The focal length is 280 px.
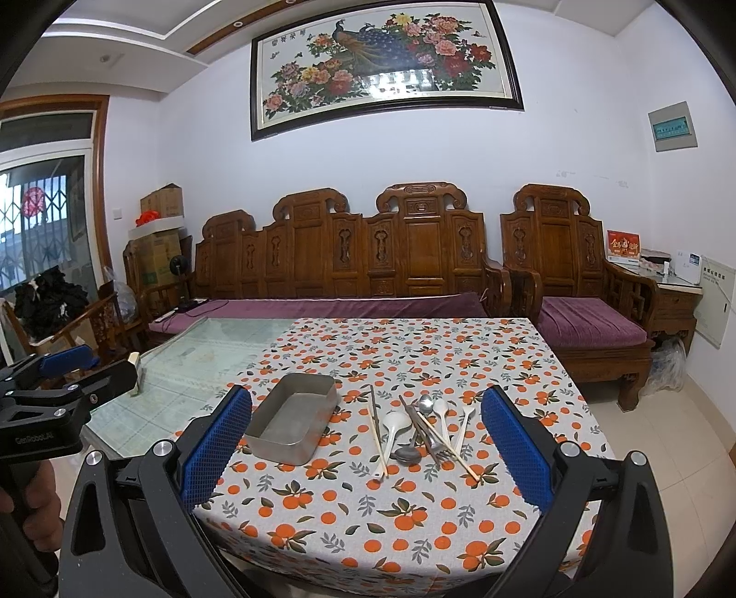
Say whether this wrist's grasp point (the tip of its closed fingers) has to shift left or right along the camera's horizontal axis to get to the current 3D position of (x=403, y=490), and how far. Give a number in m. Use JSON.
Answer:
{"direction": "right", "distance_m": 0.053}

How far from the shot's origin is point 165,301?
1.716 metres

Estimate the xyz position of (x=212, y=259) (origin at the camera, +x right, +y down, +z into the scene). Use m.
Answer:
(-1.199, -0.396, 1.952)

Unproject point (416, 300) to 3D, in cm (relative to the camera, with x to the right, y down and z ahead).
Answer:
(26.8, -5.3, 150.1)

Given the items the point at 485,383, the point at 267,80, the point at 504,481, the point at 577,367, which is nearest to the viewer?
the point at 504,481

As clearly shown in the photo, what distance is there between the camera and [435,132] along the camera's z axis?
4.592 ft

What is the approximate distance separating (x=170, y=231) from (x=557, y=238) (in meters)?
2.739

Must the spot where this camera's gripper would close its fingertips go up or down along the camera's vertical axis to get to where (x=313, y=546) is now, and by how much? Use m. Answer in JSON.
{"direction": "down", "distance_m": 0.269}

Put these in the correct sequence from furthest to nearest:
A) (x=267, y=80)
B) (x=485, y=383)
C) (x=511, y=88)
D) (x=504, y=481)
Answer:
(x=267, y=80)
(x=511, y=88)
(x=485, y=383)
(x=504, y=481)

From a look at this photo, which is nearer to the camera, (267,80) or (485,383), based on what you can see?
(485,383)

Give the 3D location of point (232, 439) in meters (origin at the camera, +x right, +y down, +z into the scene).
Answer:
(-0.052, 0.050, 0.093)

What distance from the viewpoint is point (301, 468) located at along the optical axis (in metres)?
0.406

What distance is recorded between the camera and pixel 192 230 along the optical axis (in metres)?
2.025

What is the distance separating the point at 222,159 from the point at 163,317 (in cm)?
125.8

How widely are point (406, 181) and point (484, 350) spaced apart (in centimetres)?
119.6

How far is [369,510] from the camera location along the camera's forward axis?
12.80 inches

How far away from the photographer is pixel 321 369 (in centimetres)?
71.6

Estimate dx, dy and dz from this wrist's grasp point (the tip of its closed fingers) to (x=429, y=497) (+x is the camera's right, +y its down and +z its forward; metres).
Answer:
(0.090, 0.232, 0.206)

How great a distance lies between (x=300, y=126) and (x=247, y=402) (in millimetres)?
1954

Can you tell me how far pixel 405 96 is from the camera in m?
1.349

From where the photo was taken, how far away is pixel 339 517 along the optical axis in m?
0.315

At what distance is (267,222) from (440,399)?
173.2 cm

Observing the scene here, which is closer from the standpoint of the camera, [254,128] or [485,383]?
[485,383]

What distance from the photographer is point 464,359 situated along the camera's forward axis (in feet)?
2.274

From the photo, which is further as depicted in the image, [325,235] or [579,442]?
[325,235]

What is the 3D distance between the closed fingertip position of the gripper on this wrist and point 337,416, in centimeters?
44.5

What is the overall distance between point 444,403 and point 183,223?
2.496 m
